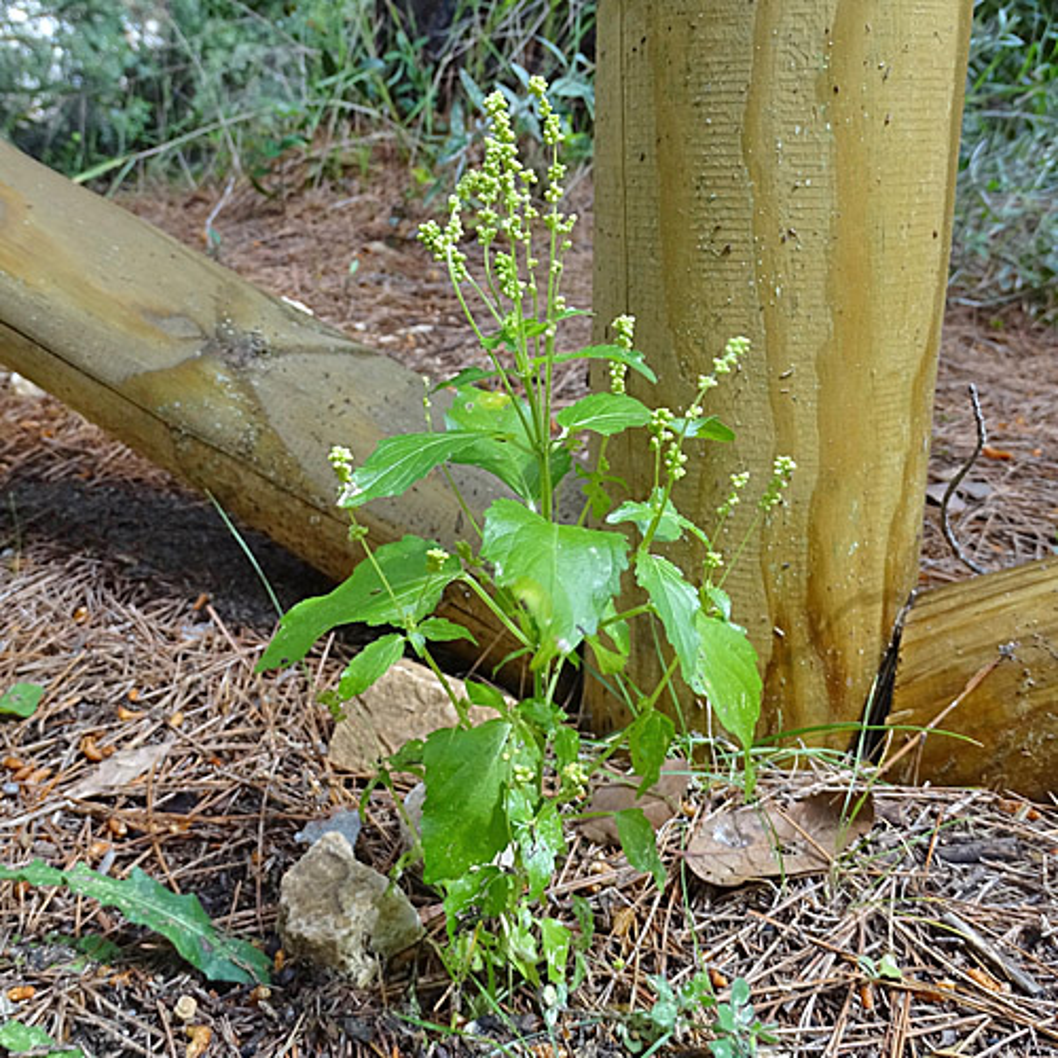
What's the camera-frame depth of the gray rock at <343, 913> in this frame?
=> From the viewpoint of this photo, the gray rock at <343, 913> is 539 mm away.
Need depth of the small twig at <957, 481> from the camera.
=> From the lens, the small twig at <957, 481> is about 686 mm away.
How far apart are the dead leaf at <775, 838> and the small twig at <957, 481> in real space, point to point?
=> In the real scene, the dead leaf at <775, 838> and the small twig at <957, 481> are separated by 197 mm, point to point.
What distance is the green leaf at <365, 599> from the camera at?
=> In this image, the depth of the green leaf at <365, 599> is roughly 490 mm.
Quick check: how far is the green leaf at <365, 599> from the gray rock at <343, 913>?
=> Measured in 3D, the distance from the green leaf at <365, 599> to the gray rock at <343, 913> is 125 mm.
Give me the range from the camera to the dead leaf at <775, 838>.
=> In this image, the depth of the dead leaf at <775, 838> is roughly 594 mm.
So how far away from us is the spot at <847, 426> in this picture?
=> The depth at the spot at <847, 426> is 599 mm.
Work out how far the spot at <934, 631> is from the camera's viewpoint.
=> The depth at the spot at <934, 631> is 643 mm.
